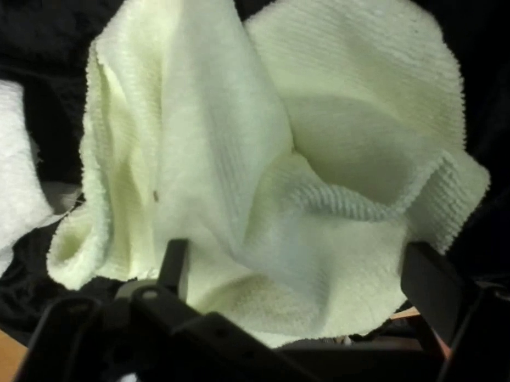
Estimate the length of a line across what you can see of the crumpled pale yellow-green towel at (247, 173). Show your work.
Actual span ≈ 14.7 cm
Edges: (83, 173), (487, 173)
Span in pixels = 487 − 83 = 404 px
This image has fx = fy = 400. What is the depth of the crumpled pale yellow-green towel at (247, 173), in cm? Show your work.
Distance = focal length × actual span ÷ span in pixels = 400 × 14.7 ÷ 404 = 14.6 cm
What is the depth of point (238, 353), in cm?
8.5
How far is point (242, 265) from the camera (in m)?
0.157
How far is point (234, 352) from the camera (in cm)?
8.5
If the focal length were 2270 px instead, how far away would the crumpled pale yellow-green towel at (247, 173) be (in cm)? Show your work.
Distance = focal length × actual span ÷ span in pixels = 2270 × 14.7 ÷ 404 = 82.6 cm
